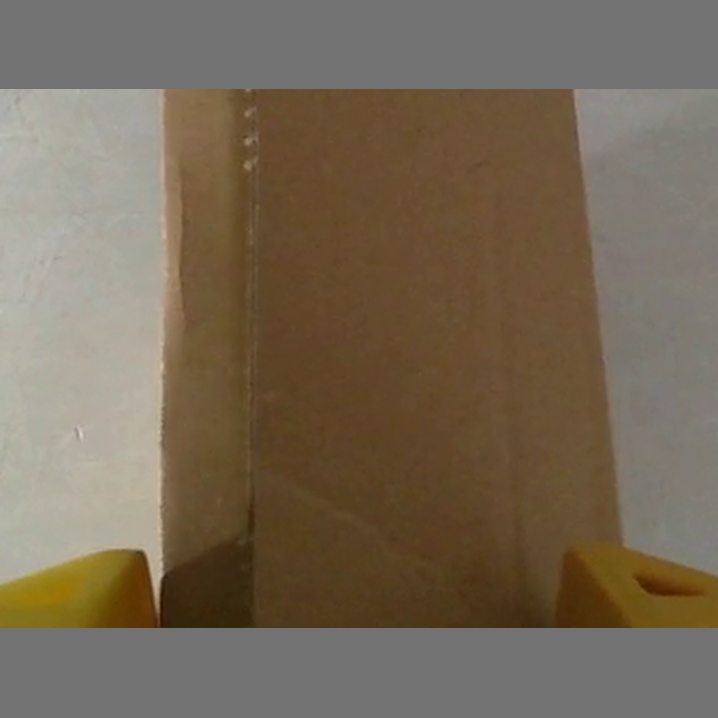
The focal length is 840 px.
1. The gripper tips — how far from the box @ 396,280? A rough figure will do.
4 centimetres
